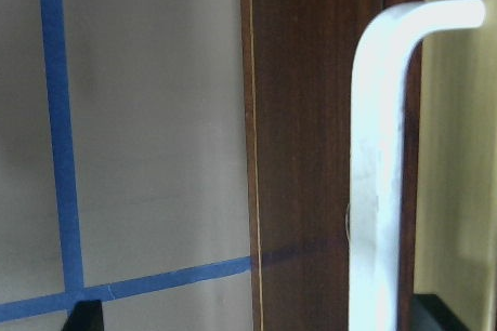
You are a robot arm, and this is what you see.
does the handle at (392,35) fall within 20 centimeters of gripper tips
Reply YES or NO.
YES
